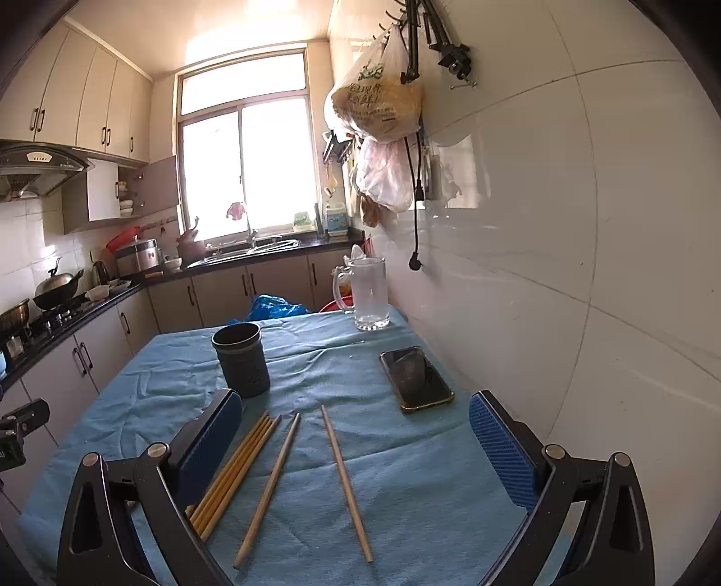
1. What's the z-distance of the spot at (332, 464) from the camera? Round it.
about 29 centimeters
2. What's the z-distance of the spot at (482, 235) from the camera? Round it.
about 49 centimeters
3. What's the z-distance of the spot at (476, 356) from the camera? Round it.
about 57 centimeters
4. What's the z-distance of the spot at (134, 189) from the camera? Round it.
about 158 centimeters
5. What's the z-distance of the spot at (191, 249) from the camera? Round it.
about 173 centimeters
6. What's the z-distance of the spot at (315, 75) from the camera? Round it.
about 161 centimeters
